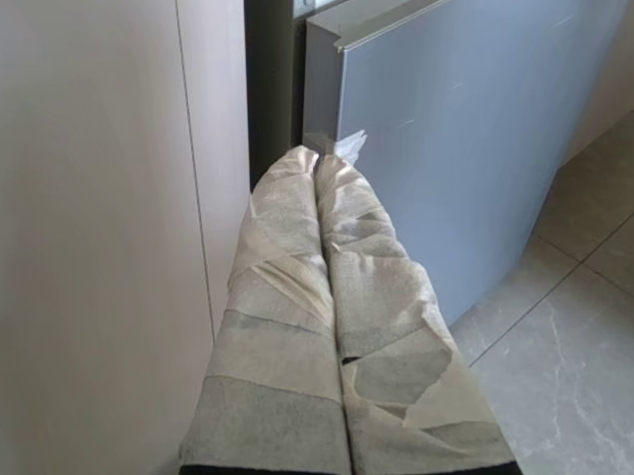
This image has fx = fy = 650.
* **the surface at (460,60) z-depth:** 67.2 cm
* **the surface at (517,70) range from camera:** 79.0 cm
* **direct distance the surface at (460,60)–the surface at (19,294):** 47.9 cm
